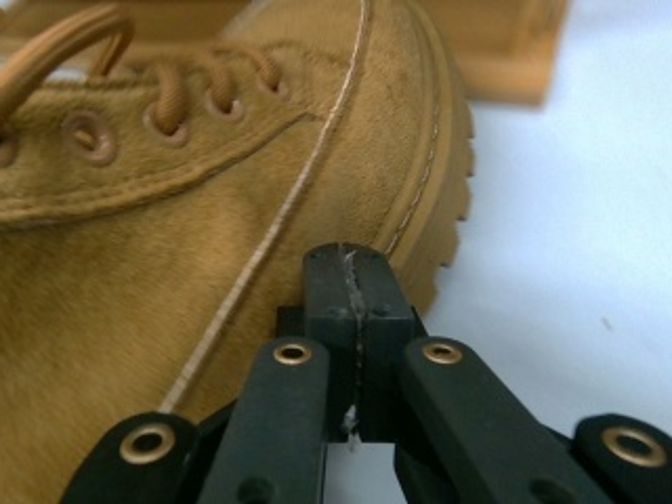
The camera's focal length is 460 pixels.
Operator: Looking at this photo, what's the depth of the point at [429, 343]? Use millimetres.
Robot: That's 77 millimetres.
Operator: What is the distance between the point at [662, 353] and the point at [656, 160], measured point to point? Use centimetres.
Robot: About 7.8 centimetres apart.
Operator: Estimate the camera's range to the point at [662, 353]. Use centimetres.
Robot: Roughly 14.8 centimetres.
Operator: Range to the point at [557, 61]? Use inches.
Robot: The point at [557, 61] sits about 8.7 inches away.
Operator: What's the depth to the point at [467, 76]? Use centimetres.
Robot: The point at [467, 76] sits about 21.3 centimetres away.
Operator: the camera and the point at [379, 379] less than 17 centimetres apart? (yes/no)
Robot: yes
